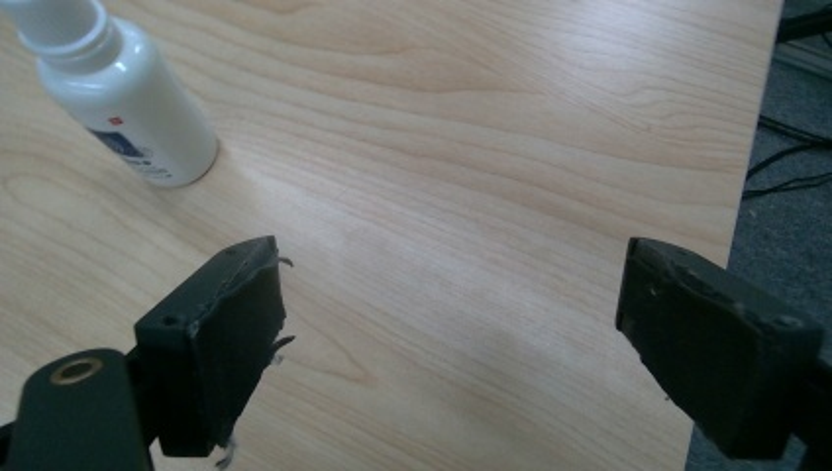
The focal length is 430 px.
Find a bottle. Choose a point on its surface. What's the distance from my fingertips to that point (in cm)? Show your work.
Where the fingertips would meet: pixel (449, 260), depth ≈ 11.2 cm
Bottle: pixel (138, 108), depth ≈ 11.9 cm
Forward = object depth - fingertip depth = 11.9 - 11.2 = 0.7 cm
Right of the fingertips ≈ -8.7 cm
Down from the fingertips ≈ -4.2 cm
Straight-line distance = √(forward² + right² + down²) = √(0.7² + (-8.7)² + (-4.2)²) = 9.7 cm
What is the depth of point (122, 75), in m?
0.112
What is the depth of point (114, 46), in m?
0.111
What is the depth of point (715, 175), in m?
0.169
